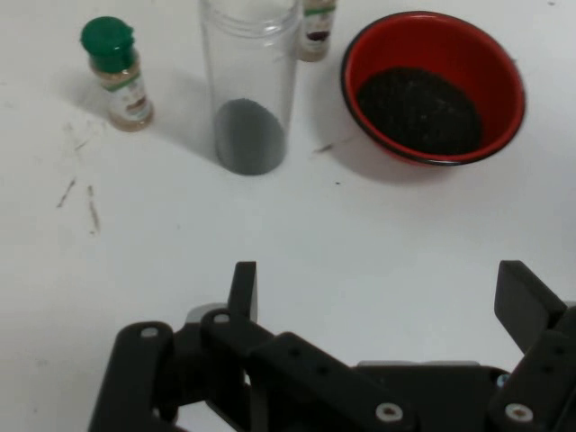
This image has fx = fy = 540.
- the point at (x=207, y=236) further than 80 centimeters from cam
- No
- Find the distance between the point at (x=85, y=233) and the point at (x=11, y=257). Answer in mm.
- ~57 millimeters
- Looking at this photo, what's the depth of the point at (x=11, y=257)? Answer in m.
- ~0.43 meters
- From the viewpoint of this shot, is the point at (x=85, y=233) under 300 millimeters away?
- No
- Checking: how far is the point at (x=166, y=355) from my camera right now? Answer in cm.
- ~13 centimeters
